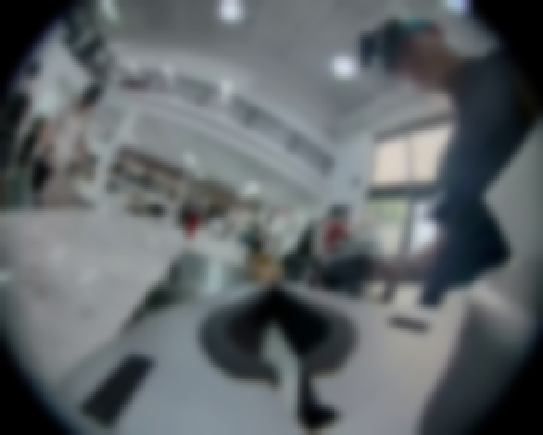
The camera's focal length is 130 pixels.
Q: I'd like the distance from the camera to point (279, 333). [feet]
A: 3.8 ft
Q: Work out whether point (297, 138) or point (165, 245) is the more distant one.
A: point (297, 138)
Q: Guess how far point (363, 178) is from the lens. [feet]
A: 8.0 ft
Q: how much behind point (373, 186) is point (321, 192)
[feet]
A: 2.9 ft
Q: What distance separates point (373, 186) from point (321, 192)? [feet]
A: 4.2 ft
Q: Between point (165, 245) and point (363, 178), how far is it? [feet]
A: 11.1 ft
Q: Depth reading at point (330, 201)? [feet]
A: 10.3 ft
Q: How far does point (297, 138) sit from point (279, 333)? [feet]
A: 13.1 ft
